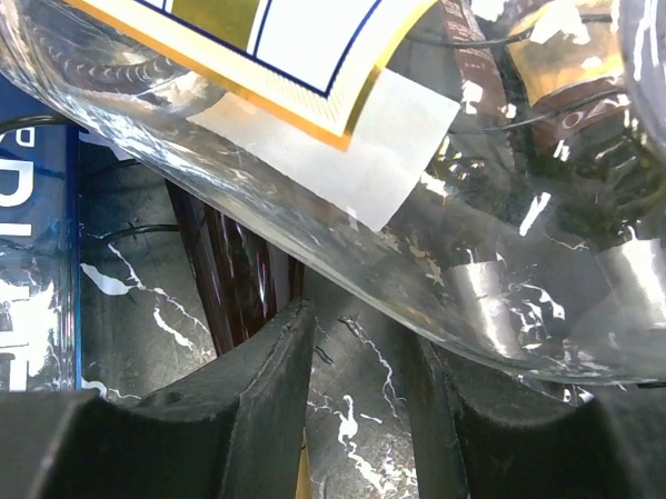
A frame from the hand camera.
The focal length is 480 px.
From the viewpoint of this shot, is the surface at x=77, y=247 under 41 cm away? Yes.
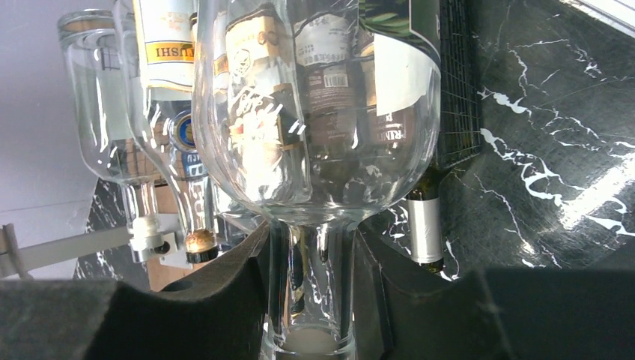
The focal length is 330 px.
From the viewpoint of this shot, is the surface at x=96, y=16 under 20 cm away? No.
